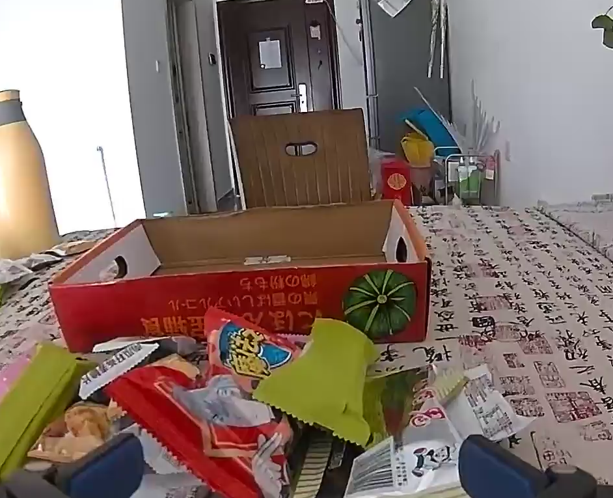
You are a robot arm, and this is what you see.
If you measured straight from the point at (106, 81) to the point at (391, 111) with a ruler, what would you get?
Best guess: 1845 millimeters.
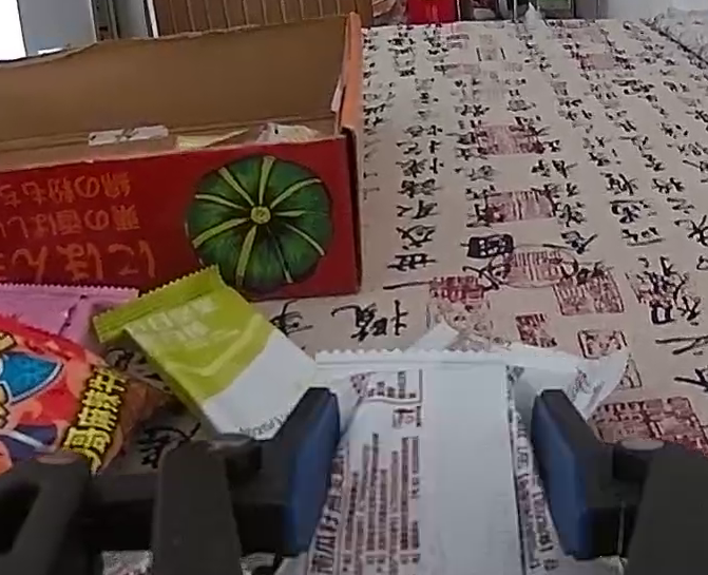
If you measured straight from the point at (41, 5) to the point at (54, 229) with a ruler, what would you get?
Best guess: 3005 millimeters.
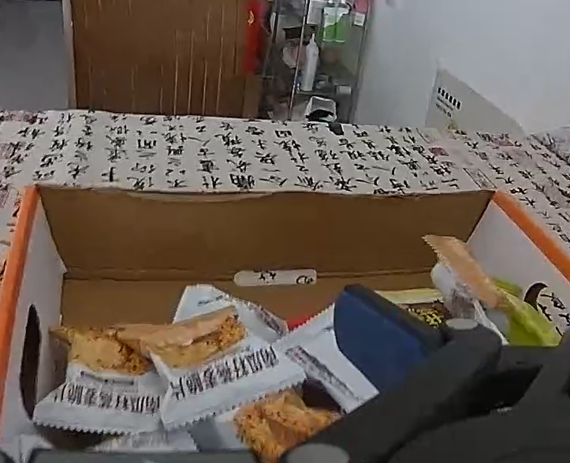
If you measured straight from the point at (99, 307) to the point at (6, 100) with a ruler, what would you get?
Best guess: 2388 millimeters.
